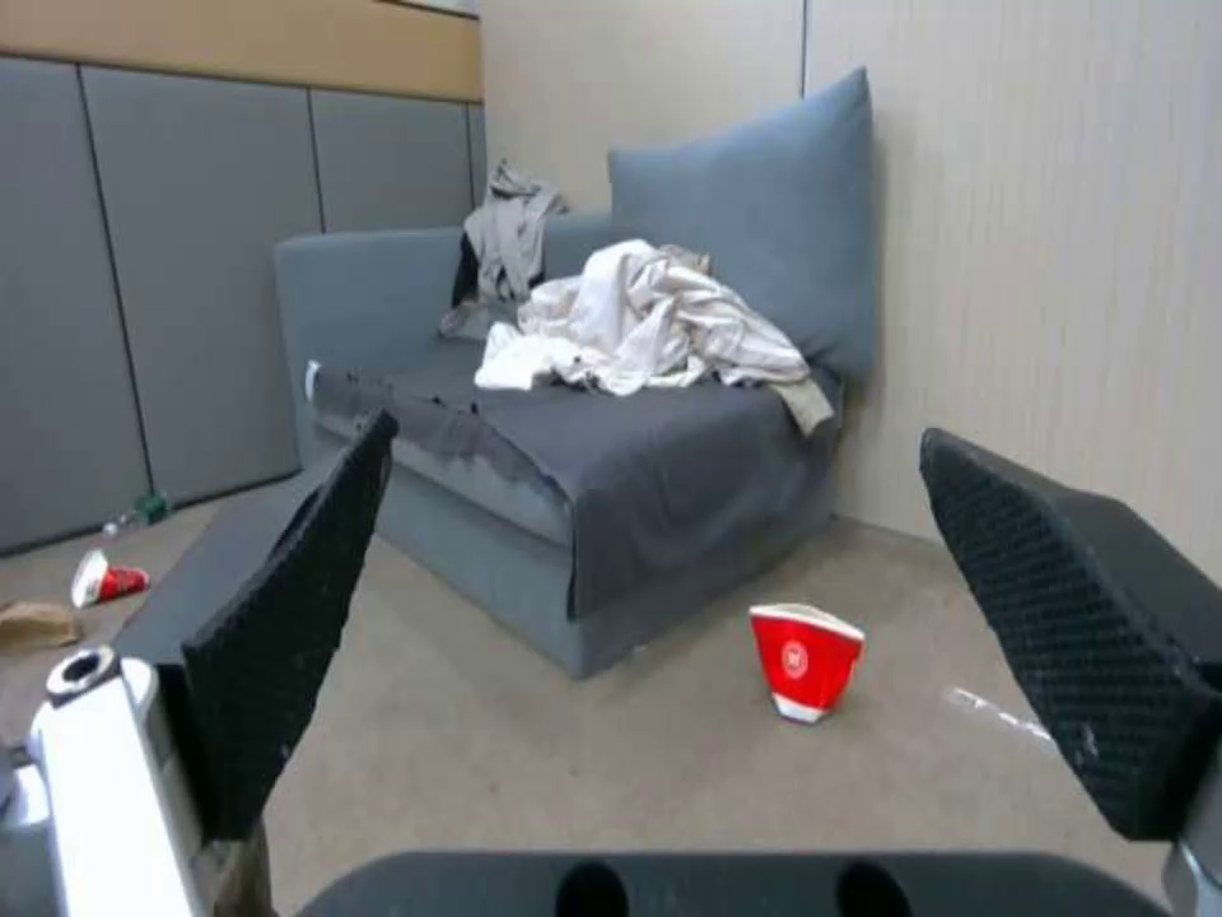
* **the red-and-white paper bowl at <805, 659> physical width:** 13.9 cm
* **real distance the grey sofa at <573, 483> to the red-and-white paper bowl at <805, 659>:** 35.7 cm
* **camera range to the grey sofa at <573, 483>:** 83.5 cm
